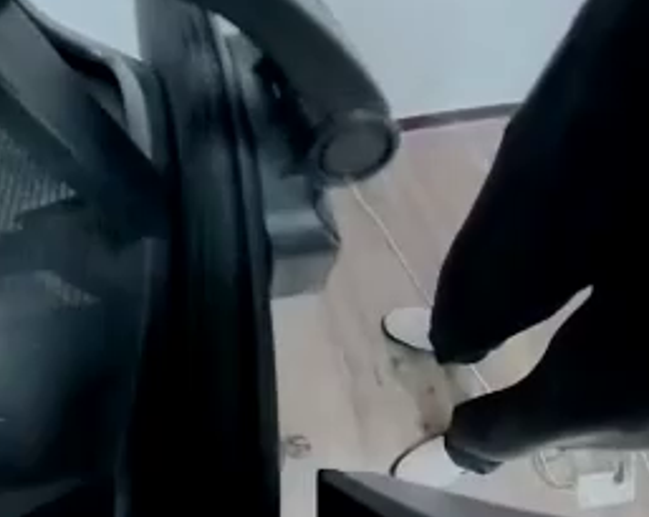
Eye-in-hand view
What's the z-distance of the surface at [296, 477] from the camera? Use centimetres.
I'd say 102.4 cm.
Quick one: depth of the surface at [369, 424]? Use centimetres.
Its depth is about 111.9 cm.
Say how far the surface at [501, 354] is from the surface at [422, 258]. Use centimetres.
About 42.4 cm.
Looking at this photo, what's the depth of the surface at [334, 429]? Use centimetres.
That's 110.6 cm.
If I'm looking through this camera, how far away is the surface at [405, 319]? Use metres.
Looks like 1.292 m.
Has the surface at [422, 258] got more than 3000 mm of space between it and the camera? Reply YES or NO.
NO
